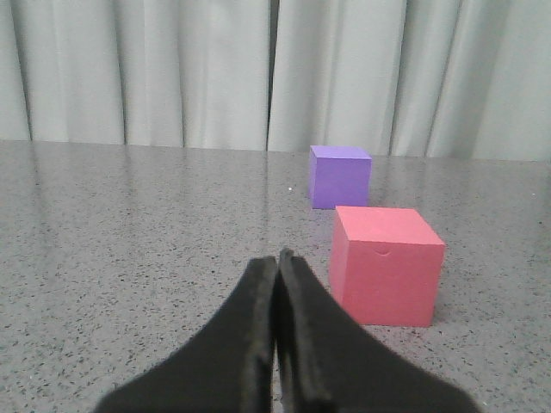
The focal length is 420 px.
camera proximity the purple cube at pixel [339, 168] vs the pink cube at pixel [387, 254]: The pink cube.
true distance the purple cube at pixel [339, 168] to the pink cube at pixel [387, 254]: 20.7 centimetres.
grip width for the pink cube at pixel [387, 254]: 7.9 centimetres.
